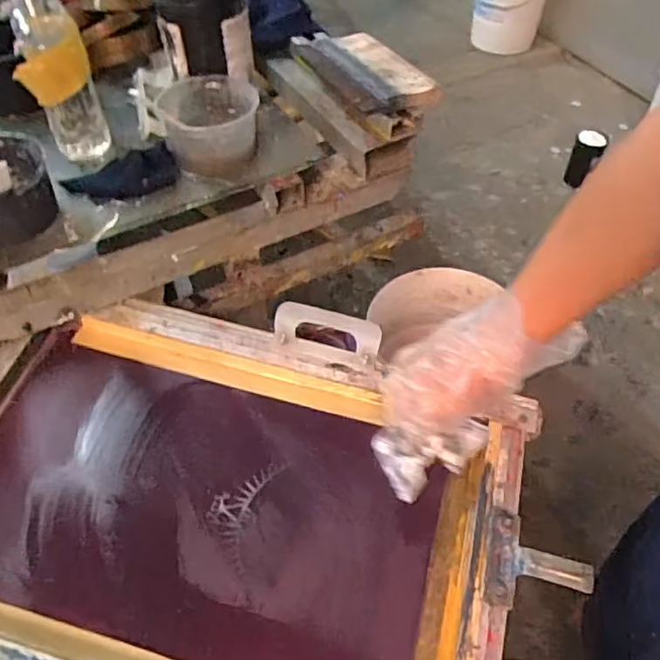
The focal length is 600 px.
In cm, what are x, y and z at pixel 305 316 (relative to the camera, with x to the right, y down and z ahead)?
(-2.6, -1.5, 65.8)

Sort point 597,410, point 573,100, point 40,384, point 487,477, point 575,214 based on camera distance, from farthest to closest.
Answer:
point 573,100 > point 597,410 > point 40,384 > point 487,477 > point 575,214

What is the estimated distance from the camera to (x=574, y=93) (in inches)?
88.68

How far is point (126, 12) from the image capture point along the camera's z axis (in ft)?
2.646

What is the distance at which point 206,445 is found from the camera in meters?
0.623

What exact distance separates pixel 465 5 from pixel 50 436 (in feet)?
8.515

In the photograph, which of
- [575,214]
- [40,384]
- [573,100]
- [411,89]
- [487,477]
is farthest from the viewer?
[573,100]

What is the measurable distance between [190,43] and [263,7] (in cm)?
19.6

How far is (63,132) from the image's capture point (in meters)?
0.698

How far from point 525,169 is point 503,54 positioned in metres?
0.687

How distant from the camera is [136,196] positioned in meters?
0.682

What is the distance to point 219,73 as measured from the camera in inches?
28.05

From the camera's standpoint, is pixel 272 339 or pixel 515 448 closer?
pixel 515 448

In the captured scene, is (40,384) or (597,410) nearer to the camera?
(40,384)

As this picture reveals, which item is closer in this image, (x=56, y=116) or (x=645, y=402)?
(x=56, y=116)

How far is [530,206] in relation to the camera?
1.904 m

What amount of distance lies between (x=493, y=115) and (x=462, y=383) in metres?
1.859

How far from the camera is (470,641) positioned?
1.679ft

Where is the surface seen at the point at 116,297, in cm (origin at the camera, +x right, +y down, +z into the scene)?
(-24.1, -3.7, 68.0)

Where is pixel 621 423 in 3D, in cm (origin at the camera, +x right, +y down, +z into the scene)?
(66.5, 21.4, 137.7)

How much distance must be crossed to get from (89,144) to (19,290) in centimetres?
19.5

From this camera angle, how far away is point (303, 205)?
0.729 meters

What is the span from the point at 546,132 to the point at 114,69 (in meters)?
1.706
